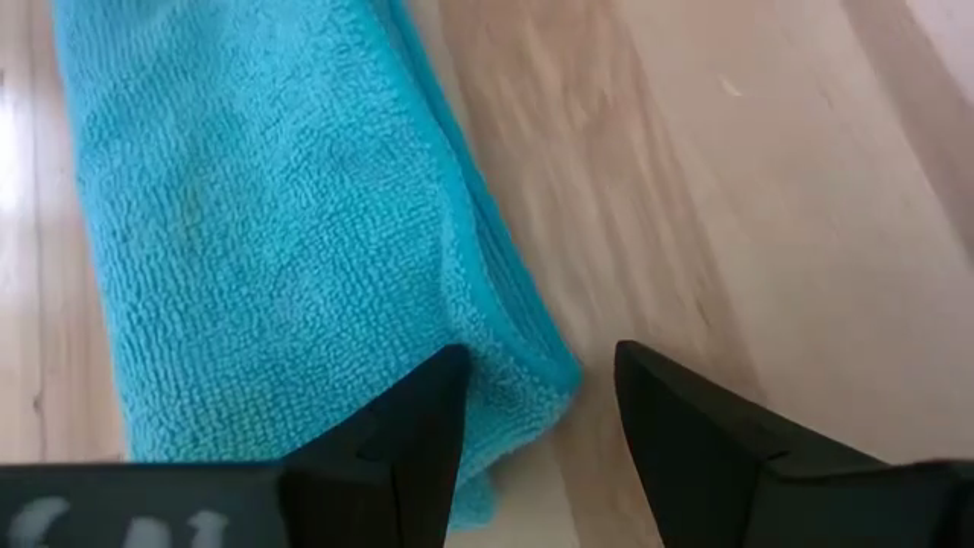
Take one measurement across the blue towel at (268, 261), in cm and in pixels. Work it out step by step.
Actual size: about 10.5 cm
Edge pixels: (102, 293), (499, 218)
Size in pixels = sqrt((499 - 102)^2 + (293 - 218)^2) = 404 px
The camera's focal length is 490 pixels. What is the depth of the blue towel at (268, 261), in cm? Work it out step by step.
Depth = focal length * actual size / size in pixels = 490 * 10.5 / 404 = 12.7 cm
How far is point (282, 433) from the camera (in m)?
0.113
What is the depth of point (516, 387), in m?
0.104
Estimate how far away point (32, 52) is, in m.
0.194
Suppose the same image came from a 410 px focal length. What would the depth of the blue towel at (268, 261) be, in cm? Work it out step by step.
Depth = focal length * actual size / size in pixels = 410 * 10.5 / 404 = 10.7 cm
